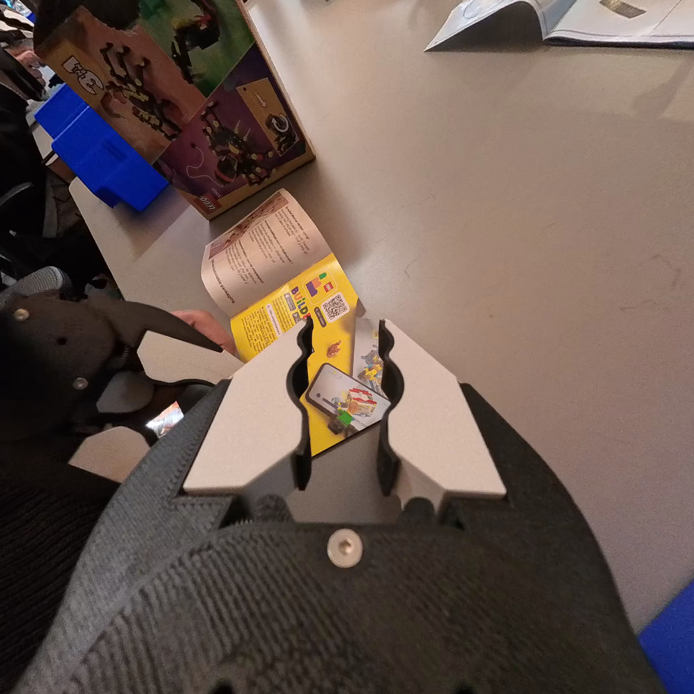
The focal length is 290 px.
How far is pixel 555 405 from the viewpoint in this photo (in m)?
0.15

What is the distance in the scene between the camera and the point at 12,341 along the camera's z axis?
137 millimetres

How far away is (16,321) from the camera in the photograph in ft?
0.46

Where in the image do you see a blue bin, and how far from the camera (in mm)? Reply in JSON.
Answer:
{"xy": [101, 150], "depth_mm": 339}

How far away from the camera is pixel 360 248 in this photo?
233 mm

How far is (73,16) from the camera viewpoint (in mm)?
191

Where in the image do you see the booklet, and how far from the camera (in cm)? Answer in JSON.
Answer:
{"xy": [278, 285], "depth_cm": 24.2}

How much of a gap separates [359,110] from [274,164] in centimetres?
10.6

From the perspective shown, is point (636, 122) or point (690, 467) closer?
point (690, 467)

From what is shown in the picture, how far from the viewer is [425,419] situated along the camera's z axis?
7.9 centimetres

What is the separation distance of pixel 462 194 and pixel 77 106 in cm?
57.7

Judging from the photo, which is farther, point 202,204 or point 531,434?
point 202,204

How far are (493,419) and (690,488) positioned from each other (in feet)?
0.37

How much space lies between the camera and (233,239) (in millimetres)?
263

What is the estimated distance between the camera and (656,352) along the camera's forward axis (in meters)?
0.14

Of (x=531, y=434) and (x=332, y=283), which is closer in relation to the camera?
(x=531, y=434)

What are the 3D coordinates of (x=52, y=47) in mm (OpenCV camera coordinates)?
(-203, -207, 201)

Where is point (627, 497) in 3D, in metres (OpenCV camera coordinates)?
(0.120, 0.064, 0.124)

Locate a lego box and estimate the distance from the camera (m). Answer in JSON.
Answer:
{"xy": [180, 105], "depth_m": 0.241}

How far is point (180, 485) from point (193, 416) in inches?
0.84
